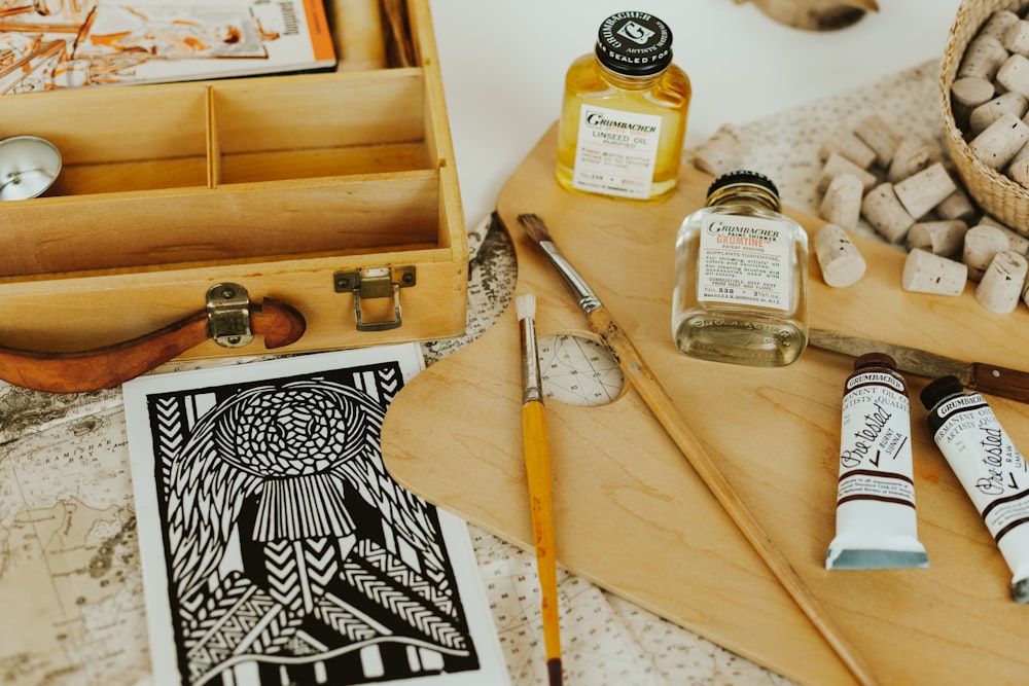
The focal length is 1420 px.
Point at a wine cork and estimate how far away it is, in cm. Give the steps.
Location: (838, 256)
Opposite edges: (823, 226), (851, 285)
Apparent span = sqrt((851 - 823)**2 + (285 - 226)**2) = 65 px
Actual span ~ 3.3 cm
Distance from the camera = focal length * actual span / apparent span = 1420 * 3.3 / 65 = 72.1 cm
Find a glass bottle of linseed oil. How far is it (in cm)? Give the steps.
Location: (625, 112)
Opposite edges: (612, 194), (639, 13)
Apparent span = sqrt((639 - 612)**2 + (194 - 13)**2) = 183 px
Actual span ~ 9.4 cm
Distance from the camera = focal length * actual span / apparent span = 1420 * 9.4 / 183 = 72.9 cm
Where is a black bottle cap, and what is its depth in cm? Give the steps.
Location: (634, 44)
Opposite edges: (597, 38), (671, 50)
Apparent span = sqrt((671 - 597)**2 + (50 - 38)**2) = 75 px
Actual span ~ 3.7 cm
Distance from the camera = focal length * actual span / apparent span = 1420 * 3.7 / 75 = 70.1 cm
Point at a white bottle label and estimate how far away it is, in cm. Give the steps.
Location: (745, 261)
Opposite edges: (701, 235), (791, 293)
Apparent span = sqrt((791 - 701)**2 + (293 - 235)**2) = 107 px
Actual span ~ 5.1 cm
Distance from the camera = focal length * actual span / apparent span = 1420 * 5.1 / 107 = 67.7 cm
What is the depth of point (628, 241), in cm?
75.2
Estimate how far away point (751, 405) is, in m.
0.686
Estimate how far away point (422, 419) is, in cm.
67.1
